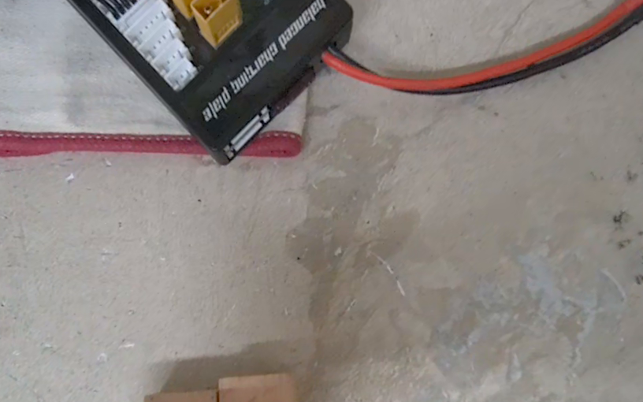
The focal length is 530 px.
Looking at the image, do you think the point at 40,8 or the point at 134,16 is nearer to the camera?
the point at 134,16

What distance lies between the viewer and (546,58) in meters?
0.204

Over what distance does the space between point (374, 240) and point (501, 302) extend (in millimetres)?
49

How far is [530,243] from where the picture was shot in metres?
0.192

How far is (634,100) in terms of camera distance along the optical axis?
0.203 m

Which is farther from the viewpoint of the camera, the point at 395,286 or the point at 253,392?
the point at 395,286

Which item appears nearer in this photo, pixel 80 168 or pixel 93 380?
pixel 93 380

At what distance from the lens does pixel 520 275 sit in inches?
7.45

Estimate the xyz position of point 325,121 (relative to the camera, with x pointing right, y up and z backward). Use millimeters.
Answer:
(1, 27, -207)

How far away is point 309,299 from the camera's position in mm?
191

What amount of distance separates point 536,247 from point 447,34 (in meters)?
0.083

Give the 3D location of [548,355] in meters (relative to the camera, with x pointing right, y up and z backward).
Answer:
(0.078, -0.051, -0.182)

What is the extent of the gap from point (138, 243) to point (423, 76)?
0.123m

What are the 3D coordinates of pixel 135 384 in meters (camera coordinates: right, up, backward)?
(-0.068, -0.063, -0.186)

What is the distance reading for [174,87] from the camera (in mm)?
185

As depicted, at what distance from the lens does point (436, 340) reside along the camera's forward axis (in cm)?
18.5

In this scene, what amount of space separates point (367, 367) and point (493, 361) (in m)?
0.044

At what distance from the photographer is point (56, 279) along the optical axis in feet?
0.646

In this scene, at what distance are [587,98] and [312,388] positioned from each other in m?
0.142

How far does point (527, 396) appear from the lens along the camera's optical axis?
0.587 ft

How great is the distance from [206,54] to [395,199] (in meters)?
0.083
